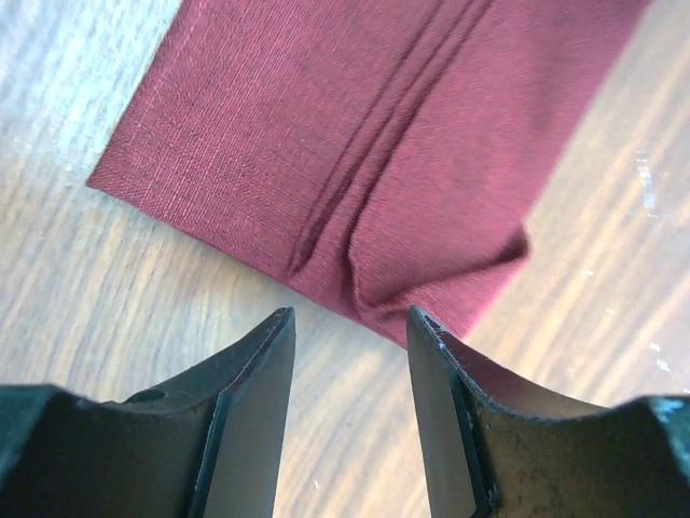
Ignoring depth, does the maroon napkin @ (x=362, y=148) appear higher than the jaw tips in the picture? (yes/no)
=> yes
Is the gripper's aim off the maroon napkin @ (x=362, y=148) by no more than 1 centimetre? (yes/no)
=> no
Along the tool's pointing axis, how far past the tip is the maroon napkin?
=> ~7.1 centimetres
